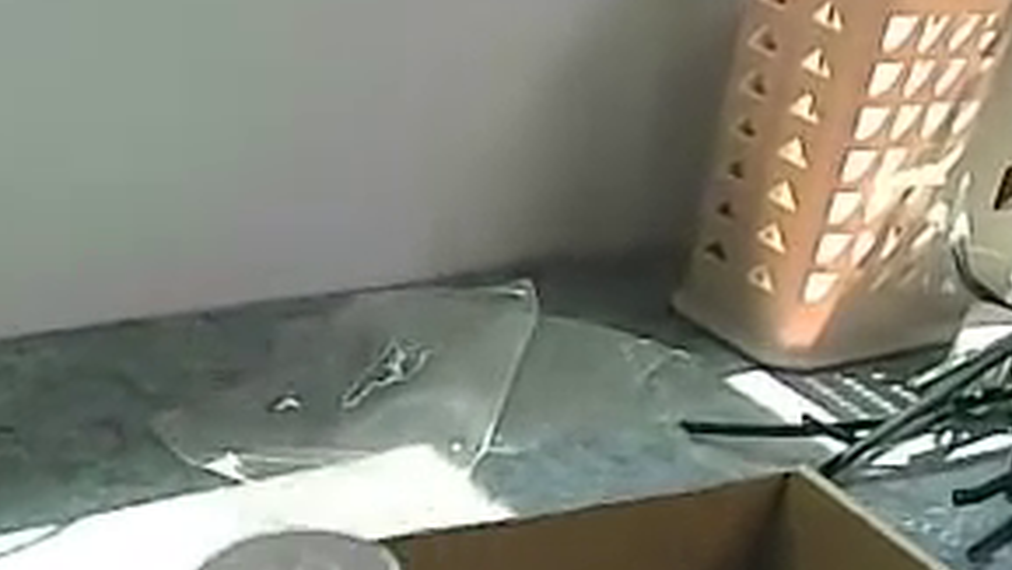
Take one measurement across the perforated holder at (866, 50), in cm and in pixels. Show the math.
True size ≈ 9.0 cm
Opposite edges: (727, 108), (962, 163)
Size in pixels = √((962 − 727)² + (163 − 108)²) = 241 px
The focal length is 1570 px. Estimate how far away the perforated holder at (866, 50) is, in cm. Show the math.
Depth = focal length × true size / size in pixels = 1570 × 9.0 / 241 = 58.6 cm
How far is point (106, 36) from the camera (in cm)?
50.2
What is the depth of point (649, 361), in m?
0.584
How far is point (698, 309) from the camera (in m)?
0.625
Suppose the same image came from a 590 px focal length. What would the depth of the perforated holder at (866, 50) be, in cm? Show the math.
Depth = focal length × true size / size in pixels = 590 × 9.0 / 241 = 22.0 cm
